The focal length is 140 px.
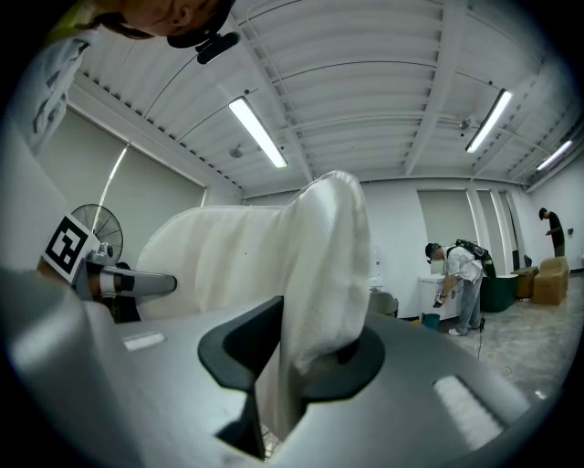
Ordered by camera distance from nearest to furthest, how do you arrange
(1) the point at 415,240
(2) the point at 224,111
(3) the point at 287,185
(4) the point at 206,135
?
(2) the point at 224,111 < (4) the point at 206,135 < (1) the point at 415,240 < (3) the point at 287,185

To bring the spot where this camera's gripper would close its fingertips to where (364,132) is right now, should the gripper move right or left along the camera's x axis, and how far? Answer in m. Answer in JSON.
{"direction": "right", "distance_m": 1.034}

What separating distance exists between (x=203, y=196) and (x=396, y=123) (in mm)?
3718

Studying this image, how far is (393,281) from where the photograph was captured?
194.8 cm

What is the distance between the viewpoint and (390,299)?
1.223 m

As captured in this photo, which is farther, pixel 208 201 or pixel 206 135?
pixel 208 201

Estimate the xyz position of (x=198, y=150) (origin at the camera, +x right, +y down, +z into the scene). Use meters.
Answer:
(-1.737, -1.454, 2.002)

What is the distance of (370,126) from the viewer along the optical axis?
4.935ft

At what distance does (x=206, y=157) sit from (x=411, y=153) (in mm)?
3670

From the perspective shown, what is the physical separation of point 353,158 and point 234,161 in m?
2.236

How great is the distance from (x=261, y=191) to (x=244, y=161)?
962 mm

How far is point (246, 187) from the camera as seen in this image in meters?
3.368

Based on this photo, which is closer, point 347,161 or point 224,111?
point 224,111

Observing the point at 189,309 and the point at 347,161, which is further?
the point at 347,161

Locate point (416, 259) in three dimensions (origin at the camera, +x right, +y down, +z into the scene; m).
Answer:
(2.121, 0.500, 1.889)

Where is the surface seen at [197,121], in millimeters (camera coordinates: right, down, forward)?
(-1390, -1574, 1426)

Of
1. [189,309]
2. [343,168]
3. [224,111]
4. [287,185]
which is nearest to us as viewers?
[189,309]

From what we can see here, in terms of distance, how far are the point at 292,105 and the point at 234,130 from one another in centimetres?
92.7

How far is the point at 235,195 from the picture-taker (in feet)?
10.573

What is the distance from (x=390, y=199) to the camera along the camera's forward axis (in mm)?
2310

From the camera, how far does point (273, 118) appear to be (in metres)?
1.532

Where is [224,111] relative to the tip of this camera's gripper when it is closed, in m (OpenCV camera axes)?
(-0.919, -1.620, 1.264)

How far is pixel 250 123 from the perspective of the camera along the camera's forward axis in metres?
1.260

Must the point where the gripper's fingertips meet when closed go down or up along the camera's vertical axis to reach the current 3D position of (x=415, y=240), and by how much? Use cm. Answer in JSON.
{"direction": "down", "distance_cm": 13.5}

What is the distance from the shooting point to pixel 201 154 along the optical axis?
2.103 metres

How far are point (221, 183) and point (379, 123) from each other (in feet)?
10.169

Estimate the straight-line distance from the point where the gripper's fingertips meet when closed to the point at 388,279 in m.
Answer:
2.598
